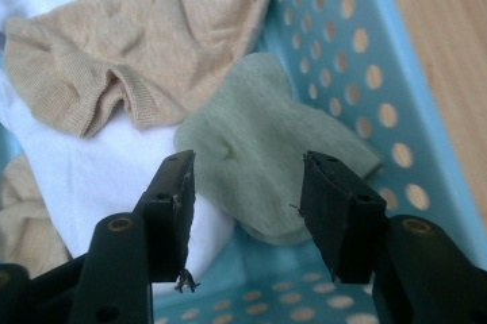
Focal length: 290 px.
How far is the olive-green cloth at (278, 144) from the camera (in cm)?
12.5
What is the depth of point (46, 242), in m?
0.152
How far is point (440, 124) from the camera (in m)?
0.089
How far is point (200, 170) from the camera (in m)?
0.136
